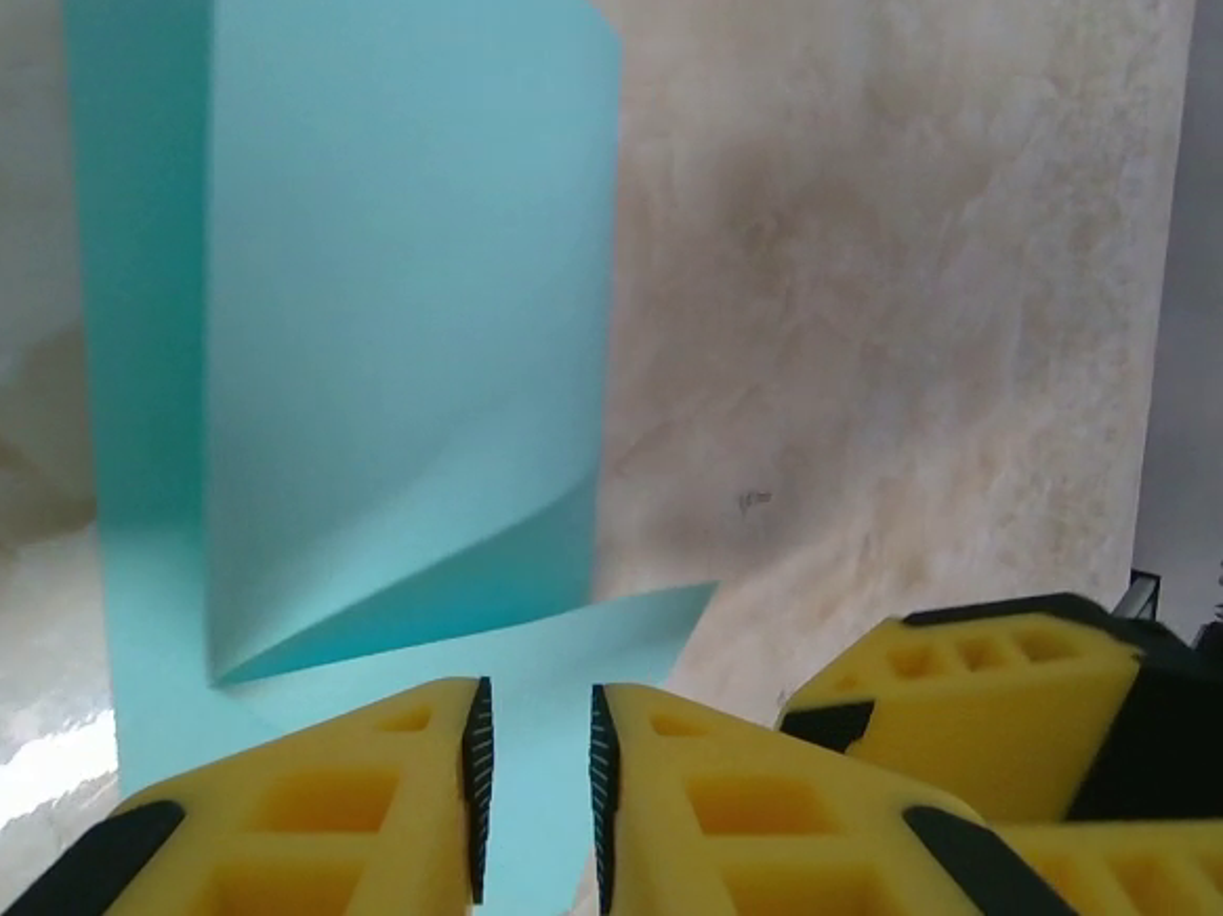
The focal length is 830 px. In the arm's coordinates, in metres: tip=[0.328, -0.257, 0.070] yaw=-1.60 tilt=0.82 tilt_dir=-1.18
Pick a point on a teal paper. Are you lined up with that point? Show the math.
Teal paper: at (436, 402)
Where the gripper would land if lowered straight down: (302, 592)
Gap right in the image ≈ 0.026 m
Gap up in the image ≈ 0.029 m
Image right, in the arm's axes = (cos(yaw), sin(yaw)) = (cos(-1.60), sin(-1.60)) = (-0.029, -1.000)
Image up, in the arm's axes = (-sin(yaw), cos(yaw)) = (1.000, -0.029)
Move = gap right * image right + gap up * image up = 0.026 * (-0.029, -1.000) + 0.029 * (1.000, -0.029) = (0.028, -0.027) m
Goal = tip + move = (0.328, -0.257) + (0.028, -0.027) = (0.356, -0.284) m
Length of the move = sqrt(0.028^2 + (-0.027)^2) = 0.039 m
Lined up (within 0.02 m)? 0.039 >= 0.02, so no
